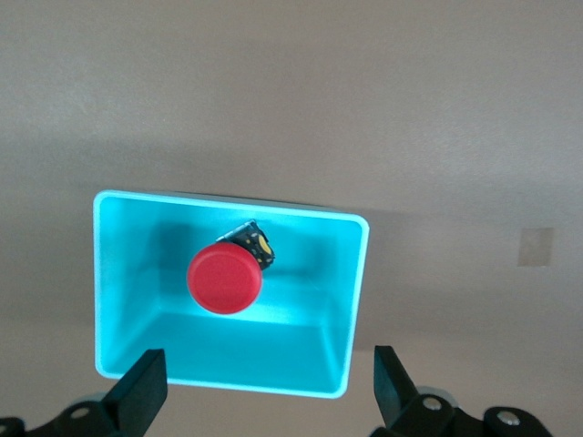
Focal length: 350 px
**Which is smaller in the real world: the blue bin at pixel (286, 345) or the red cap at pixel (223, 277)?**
the red cap

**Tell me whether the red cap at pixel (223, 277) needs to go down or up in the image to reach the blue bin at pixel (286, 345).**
down

